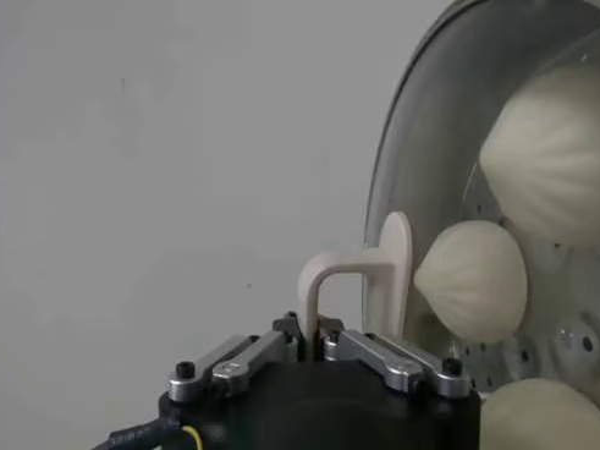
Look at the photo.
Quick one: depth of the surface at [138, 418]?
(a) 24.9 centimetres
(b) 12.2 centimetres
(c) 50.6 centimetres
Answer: c
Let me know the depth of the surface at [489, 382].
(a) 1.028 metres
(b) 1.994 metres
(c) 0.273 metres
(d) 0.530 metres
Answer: c
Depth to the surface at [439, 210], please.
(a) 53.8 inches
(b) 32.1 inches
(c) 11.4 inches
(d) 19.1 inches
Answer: c
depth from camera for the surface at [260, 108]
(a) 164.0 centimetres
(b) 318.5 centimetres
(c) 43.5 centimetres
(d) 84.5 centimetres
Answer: c
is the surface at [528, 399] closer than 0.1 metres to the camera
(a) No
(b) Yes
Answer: a
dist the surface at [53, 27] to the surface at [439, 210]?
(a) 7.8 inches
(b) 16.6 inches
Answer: b
